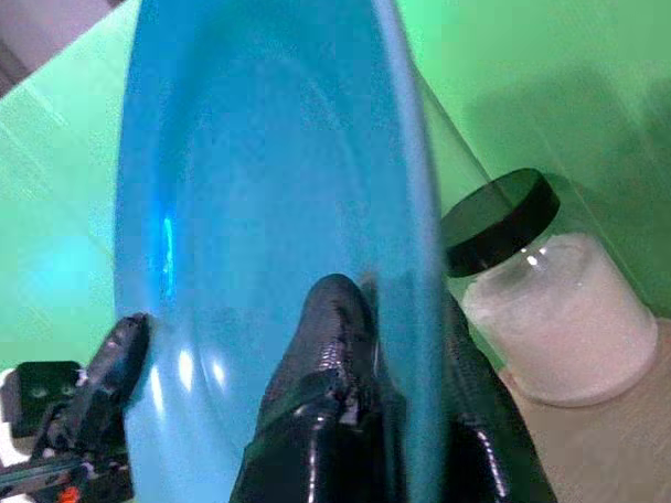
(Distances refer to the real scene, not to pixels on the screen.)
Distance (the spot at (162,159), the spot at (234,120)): 6cm.
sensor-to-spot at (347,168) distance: 10cm.
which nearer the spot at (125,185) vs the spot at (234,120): The spot at (234,120).
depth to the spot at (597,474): 29cm.
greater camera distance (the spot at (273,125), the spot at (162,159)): The spot at (162,159).
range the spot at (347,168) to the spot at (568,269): 26cm.
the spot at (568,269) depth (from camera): 30cm.
